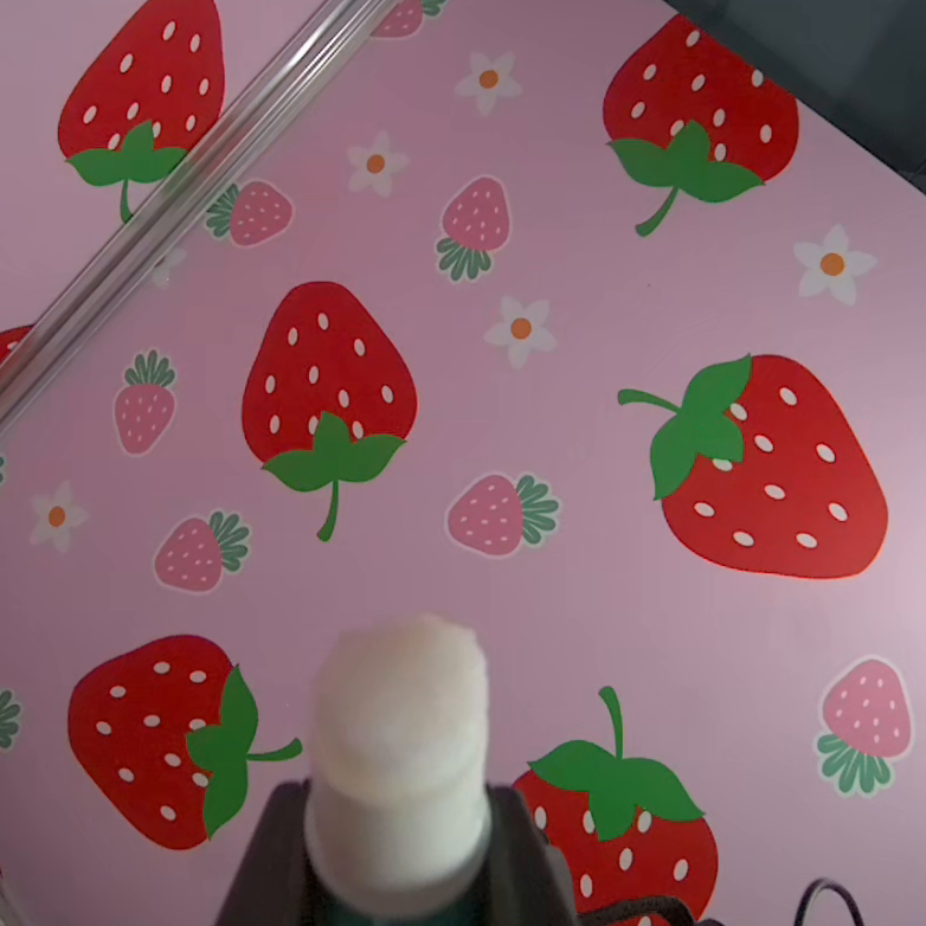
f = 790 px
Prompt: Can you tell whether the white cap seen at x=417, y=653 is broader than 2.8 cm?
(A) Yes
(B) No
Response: B

